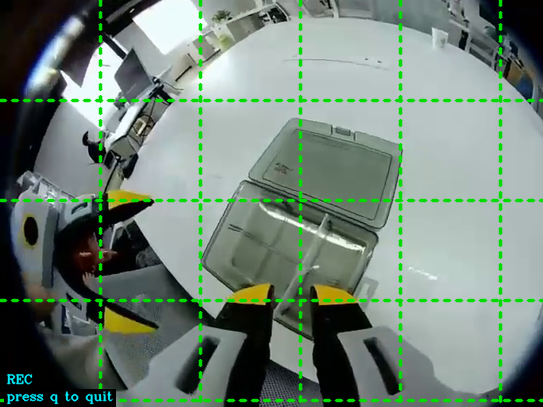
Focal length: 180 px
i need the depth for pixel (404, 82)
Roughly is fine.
Looks like 9 in.
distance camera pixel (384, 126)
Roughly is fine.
That's 9 in.
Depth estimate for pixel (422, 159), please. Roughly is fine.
8 in, roughly.
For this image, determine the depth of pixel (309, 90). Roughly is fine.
Maybe 12 in.
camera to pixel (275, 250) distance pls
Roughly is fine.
The depth is 9 in.
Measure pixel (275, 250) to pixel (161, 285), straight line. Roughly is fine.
9 in
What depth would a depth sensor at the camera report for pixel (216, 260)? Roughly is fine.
Looks like 8 in.
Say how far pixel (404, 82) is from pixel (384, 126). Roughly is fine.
The distance is about 6 in.
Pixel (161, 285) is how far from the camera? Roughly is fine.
About 9 in.
